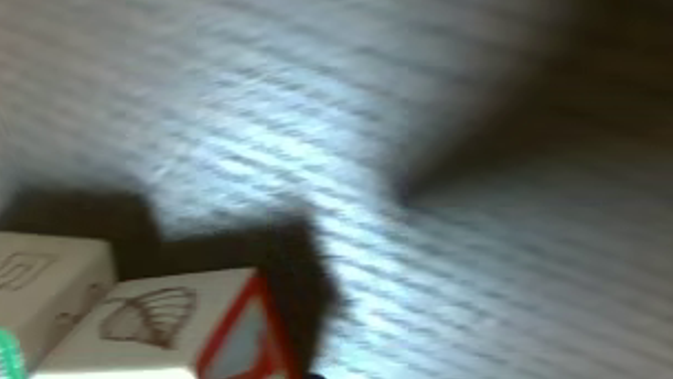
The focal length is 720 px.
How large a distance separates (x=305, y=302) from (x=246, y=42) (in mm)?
47

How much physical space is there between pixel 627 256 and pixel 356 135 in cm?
4.4

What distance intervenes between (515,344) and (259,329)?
0.042m

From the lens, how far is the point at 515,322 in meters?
0.119

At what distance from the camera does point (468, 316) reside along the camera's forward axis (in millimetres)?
120

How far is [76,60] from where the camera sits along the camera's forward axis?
0.390 feet

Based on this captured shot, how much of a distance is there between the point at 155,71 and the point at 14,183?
0.041 m

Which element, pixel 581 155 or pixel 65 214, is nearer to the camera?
pixel 581 155

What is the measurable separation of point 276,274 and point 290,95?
33mm

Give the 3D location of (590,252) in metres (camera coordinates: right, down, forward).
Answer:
(0.037, 0.009, 0.111)

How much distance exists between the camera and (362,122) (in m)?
0.111

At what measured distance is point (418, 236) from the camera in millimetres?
117

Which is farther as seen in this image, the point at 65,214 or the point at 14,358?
the point at 65,214

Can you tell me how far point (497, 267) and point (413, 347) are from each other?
21 millimetres

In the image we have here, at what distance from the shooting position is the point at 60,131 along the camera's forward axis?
0.411 feet

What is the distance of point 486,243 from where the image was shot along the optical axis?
0.114 m

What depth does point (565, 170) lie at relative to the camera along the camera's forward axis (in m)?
0.107

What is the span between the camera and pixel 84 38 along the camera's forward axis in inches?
4.59

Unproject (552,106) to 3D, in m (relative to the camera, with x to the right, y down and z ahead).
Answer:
(0.030, -0.012, 0.104)

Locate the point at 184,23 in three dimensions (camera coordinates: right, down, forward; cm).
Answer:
(-2.4, -2.6, 11.1)
